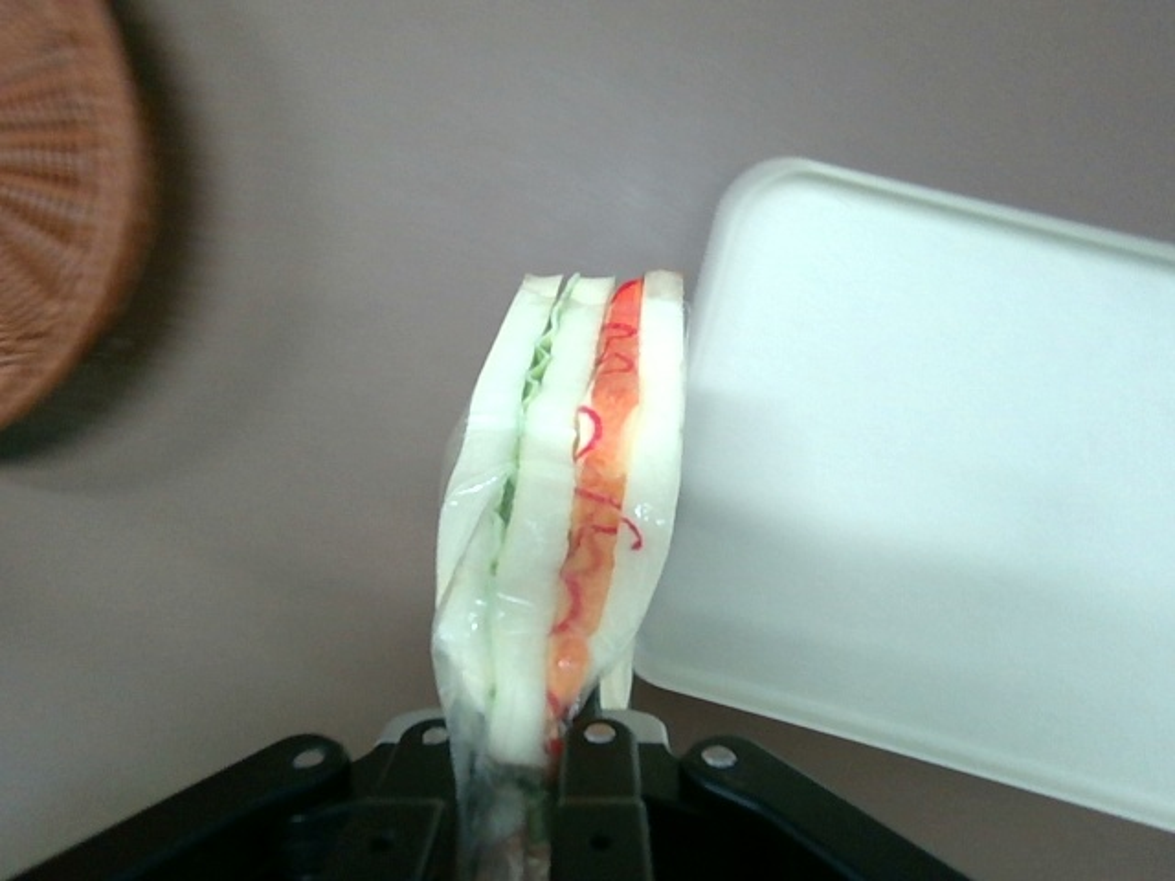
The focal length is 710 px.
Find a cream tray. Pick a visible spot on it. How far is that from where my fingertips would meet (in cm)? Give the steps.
Where the fingertips would meet: at (539, 678), depth ≈ 16.3 cm
Cream tray: at (918, 479), depth ≈ 34.8 cm
Forward = object depth − fingertip depth = 34.8 − 16.3 = 18.5 cm
Right of the fingertips ≈ 17.2 cm
Down from the fingertips ≈ -3.8 cm
Total distance = √(forward² + right² + down²) = √(18.5² + 17.2² + (-3.8)²) = 25.5 cm
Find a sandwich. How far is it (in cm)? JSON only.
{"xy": [566, 549], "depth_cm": 13.6}
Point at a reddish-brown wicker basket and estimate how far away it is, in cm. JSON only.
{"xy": [55, 200], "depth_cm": 35.6}
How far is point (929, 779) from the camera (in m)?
0.370
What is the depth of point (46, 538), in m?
0.402
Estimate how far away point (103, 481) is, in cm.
39.3
